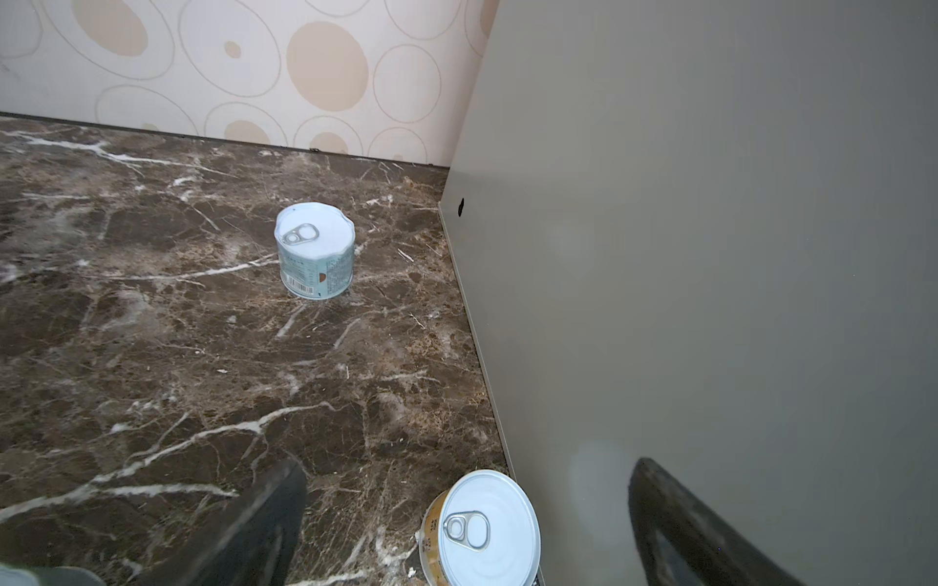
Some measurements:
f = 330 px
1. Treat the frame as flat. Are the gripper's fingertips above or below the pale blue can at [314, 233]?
below
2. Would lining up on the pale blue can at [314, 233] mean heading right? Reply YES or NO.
NO
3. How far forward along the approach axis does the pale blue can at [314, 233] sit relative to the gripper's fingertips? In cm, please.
25.8 cm
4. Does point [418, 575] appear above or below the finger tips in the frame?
below
